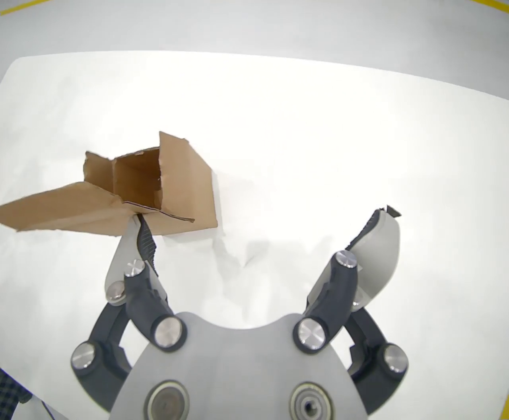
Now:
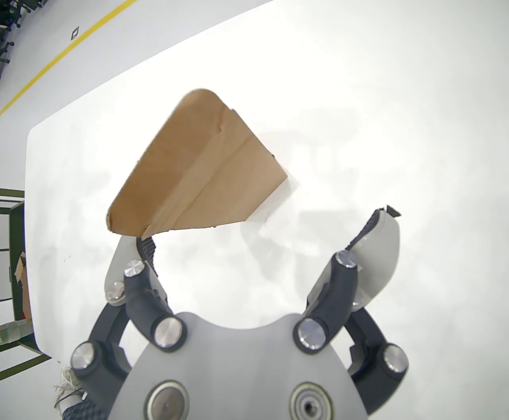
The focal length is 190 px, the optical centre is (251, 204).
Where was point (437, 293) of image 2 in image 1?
hidden
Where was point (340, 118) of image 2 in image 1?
[344, 196]
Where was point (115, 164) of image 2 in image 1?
[101, 140]
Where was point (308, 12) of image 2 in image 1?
[349, 88]
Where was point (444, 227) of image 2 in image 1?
[396, 323]
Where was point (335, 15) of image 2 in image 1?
[370, 103]
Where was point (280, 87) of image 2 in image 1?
[301, 144]
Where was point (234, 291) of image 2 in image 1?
hidden
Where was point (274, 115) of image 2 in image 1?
[288, 168]
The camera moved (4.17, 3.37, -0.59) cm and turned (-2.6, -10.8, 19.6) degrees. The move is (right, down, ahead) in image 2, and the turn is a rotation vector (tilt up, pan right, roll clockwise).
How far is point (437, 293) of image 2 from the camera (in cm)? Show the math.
Match in image 1: hidden, so can't triangulate
Estimated depth ~ 17.2 cm
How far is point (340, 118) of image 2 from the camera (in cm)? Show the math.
Match in image 1: (344, 196)
Lens distortion: small
Corrected for the turn = (344, 196) rotated by (2.6, 10.8, -19.6) degrees = (383, 145)
Disparity in x = 383 - 340 = 43 px
Pixels from centre = 383 - 251 = 132 px
Depth = (focal length * move right - pixels from centre * move ahead) / disparity = (190 * 4.17 - 132 * (-0.59)) / 43 = (792.3 - (-77.88)) / 43 = 870.18 / 43 = 20.2 cm
